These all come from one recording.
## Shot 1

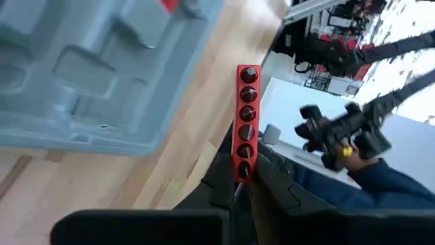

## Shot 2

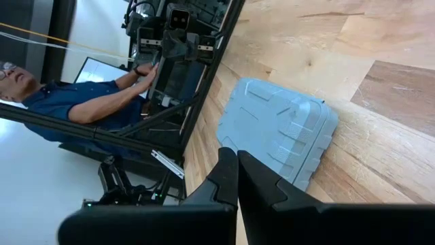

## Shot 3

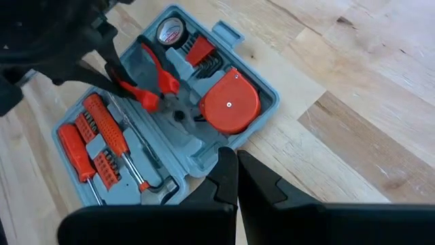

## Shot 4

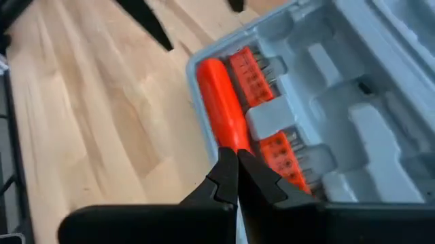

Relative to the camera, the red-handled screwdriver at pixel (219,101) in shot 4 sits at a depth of 14.6 centimeters.
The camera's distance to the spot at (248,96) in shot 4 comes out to 14.9 centimeters.
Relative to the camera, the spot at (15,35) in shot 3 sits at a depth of 14.1 centimeters.
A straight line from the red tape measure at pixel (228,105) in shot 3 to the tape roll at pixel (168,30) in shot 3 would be 13.1 centimeters long.
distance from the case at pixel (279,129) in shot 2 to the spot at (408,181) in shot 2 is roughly 10.7 centimeters
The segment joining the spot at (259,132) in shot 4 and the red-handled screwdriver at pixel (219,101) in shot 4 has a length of 3.3 centimeters.
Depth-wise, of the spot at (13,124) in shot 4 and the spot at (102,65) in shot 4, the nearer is the spot at (102,65) in shot 4.
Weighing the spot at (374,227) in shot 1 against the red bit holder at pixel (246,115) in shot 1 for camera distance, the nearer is the spot at (374,227) in shot 1.
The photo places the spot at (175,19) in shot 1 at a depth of 16.2 centimeters.
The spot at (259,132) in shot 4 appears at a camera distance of 13.9 centimeters.
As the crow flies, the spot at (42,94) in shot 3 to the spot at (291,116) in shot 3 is 40.3 centimeters.
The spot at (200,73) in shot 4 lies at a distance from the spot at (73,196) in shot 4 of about 18.4 centimeters.
